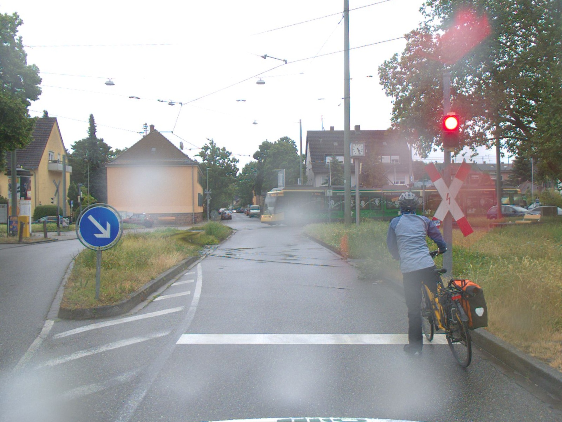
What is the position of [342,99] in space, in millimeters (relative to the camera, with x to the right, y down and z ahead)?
(2838, -4890, 26057)

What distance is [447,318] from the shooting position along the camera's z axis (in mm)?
5401

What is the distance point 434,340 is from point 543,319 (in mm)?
1943

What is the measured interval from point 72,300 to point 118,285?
181cm

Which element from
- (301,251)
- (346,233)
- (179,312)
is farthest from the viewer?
(346,233)

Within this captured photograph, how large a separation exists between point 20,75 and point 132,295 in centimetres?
2485

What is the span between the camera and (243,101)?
24081 millimetres

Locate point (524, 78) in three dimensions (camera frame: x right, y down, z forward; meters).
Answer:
(13.18, -6.82, 30.42)

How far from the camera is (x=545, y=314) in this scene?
6751 mm

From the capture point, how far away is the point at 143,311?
8.62m

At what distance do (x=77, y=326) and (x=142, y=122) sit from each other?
305 centimetres

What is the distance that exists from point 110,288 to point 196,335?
216 cm

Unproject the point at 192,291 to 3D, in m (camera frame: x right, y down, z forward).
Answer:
(-1.63, 1.42, 10.50)

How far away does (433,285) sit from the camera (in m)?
5.99

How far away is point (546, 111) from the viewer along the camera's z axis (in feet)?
95.6

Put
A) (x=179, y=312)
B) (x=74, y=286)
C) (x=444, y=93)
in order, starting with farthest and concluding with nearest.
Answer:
(x=444, y=93) > (x=74, y=286) > (x=179, y=312)

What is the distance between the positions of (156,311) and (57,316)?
1.41 metres

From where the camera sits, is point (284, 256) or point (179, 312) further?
point (284, 256)

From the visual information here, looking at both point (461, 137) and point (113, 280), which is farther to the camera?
point (461, 137)

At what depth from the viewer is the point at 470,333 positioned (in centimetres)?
532

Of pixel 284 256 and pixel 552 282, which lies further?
pixel 284 256

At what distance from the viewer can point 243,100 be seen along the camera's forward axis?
23986 millimetres

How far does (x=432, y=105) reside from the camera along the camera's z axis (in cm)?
3517
